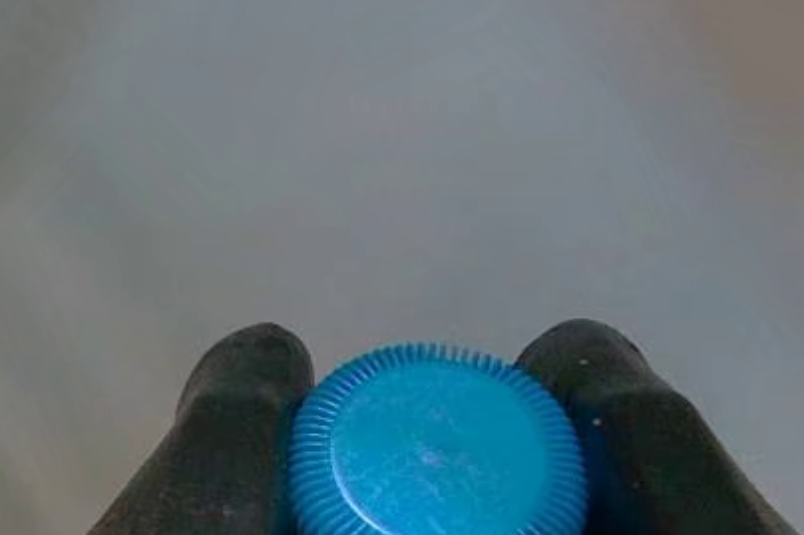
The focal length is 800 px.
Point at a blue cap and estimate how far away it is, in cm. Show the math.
Position in the image: (434, 528)
Edges: (293, 507), (586, 507)
Apparent span = 586 − 293 = 293 px
Real span ≈ 2.6 cm
Depth = focal length × real span ÷ apparent span = 800 × 2.6 ÷ 293 = 7.1 cm
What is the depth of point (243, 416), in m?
0.074
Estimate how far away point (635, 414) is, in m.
0.073
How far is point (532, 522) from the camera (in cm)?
7.0
